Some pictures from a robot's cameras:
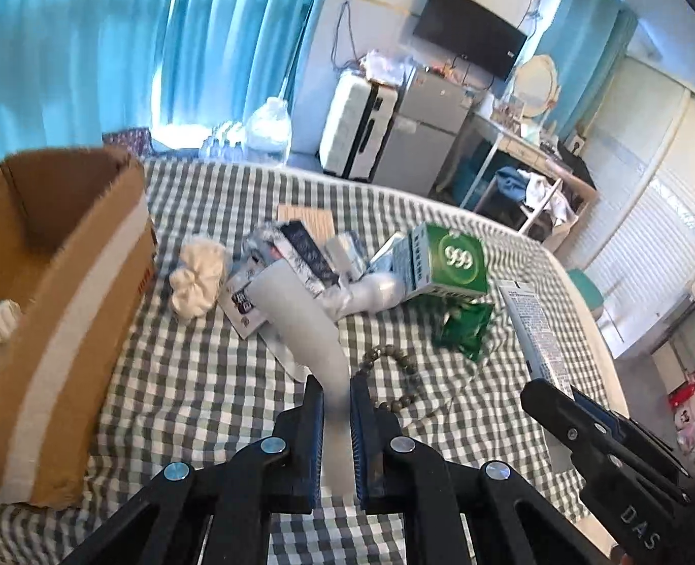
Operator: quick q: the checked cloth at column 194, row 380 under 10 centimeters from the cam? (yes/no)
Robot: no
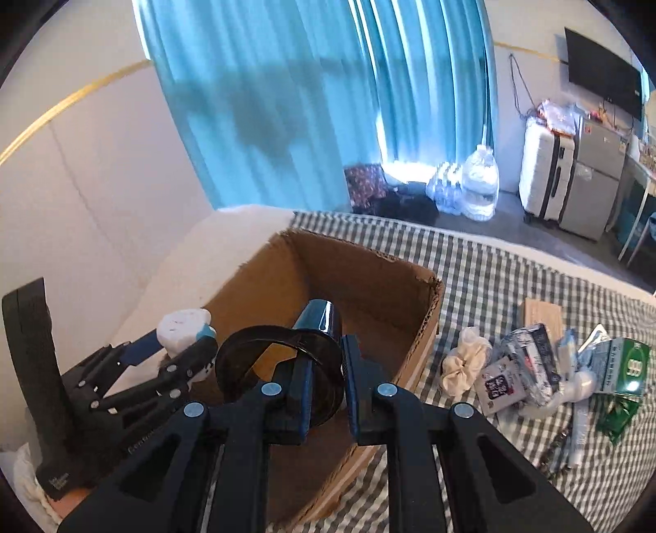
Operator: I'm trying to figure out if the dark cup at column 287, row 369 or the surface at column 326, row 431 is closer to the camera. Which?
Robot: the dark cup at column 287, row 369
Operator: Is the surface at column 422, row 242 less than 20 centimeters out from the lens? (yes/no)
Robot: no
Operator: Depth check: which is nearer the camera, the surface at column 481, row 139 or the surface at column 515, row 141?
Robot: the surface at column 515, row 141
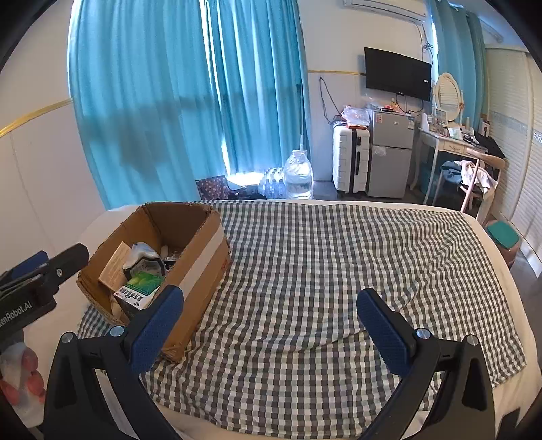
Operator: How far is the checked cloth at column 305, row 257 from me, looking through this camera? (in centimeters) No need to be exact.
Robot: roughly 44 centimeters
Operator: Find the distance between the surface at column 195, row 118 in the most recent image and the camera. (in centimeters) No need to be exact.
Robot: roughly 154 centimeters
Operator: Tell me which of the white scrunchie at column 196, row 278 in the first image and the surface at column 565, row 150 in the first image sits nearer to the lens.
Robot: the white scrunchie at column 196, row 278 in the first image
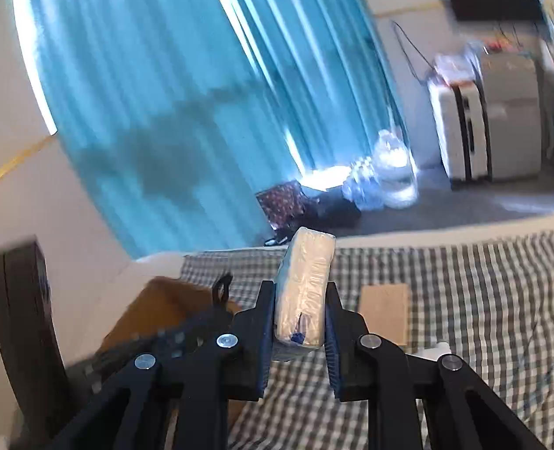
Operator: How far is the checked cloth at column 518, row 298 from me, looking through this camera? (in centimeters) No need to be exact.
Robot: roughly 25 centimeters
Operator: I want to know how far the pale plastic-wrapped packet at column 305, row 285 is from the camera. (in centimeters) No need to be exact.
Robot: roughly 11 centimeters
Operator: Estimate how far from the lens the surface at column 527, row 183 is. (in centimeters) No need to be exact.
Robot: roughly 109 centimeters
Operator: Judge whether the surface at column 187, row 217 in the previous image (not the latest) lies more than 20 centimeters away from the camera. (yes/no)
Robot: yes
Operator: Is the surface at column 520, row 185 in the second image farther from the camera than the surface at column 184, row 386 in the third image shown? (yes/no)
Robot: yes
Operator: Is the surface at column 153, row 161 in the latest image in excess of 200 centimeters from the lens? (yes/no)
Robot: no
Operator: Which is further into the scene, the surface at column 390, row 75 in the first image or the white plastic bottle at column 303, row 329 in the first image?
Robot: the surface at column 390, row 75 in the first image
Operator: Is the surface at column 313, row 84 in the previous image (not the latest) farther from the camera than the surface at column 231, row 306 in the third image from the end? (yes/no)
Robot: yes
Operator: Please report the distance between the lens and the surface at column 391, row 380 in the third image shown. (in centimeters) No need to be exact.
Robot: roughly 21 centimeters
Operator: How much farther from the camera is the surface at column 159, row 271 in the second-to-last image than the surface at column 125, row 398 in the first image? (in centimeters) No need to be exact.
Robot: 13 centimeters
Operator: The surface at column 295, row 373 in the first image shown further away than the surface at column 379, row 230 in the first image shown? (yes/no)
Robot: no
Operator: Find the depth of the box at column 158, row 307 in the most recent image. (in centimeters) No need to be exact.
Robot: roughly 47 centimeters
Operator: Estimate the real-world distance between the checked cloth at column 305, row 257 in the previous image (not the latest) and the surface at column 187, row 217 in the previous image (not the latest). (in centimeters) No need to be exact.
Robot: roughly 27 centimeters
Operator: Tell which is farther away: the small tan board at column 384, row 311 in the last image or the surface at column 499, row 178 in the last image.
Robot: the surface at column 499, row 178 in the last image
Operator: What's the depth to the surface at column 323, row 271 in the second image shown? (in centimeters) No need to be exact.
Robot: roughly 35 centimeters
